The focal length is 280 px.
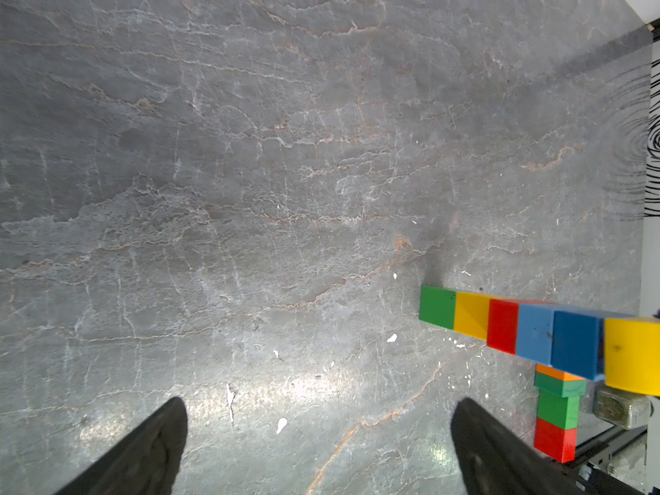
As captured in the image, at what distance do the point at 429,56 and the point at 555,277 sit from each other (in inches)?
13.15

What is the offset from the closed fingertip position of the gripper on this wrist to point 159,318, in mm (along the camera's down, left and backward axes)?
(-11, 102, -70)

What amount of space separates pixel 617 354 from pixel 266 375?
20.3 cm

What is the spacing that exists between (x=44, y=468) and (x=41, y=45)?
208mm

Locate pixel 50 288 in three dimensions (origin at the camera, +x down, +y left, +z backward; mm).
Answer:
(21, 148, -141)

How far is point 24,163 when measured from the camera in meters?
0.14

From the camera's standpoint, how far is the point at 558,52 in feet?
1.30

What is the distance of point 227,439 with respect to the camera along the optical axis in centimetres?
18.5

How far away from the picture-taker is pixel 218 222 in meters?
0.18

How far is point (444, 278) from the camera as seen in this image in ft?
0.95

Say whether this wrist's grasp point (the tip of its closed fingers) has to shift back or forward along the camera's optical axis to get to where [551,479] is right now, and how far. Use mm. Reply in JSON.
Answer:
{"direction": "back", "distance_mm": 32}

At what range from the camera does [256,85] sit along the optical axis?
19.3 cm

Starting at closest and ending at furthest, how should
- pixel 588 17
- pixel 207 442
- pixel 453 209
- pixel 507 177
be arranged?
pixel 207 442 < pixel 453 209 < pixel 507 177 < pixel 588 17

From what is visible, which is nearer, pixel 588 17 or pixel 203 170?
pixel 203 170

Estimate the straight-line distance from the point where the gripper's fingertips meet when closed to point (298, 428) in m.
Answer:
0.14

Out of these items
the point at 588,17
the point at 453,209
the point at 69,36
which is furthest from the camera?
the point at 588,17

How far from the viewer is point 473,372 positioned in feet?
1.03

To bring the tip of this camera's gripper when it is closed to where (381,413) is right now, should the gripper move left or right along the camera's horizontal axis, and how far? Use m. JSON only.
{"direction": "right", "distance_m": 0.049}

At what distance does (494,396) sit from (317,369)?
249 mm

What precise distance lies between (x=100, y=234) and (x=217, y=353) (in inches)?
3.78

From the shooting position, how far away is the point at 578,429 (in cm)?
44.3

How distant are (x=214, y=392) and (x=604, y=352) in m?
0.23

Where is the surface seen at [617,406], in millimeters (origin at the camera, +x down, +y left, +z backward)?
(234, -451, -444)

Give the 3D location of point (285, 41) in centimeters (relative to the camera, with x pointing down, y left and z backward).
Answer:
(-14.1, 3.3, -20.3)

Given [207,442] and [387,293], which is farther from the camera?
[387,293]

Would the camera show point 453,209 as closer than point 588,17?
Yes

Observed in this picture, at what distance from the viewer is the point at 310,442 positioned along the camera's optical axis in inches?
8.48
